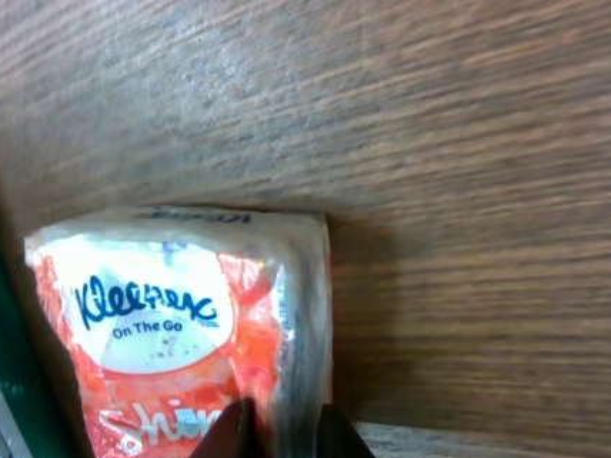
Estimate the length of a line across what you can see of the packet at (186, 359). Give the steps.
Physical span ≈ 5.3 cm
Endpoints: (73, 359), (330, 359)
Span in pixels = 330 − 73 = 257 px
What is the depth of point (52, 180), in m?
0.12
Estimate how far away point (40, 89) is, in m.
0.11
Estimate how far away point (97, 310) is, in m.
0.09
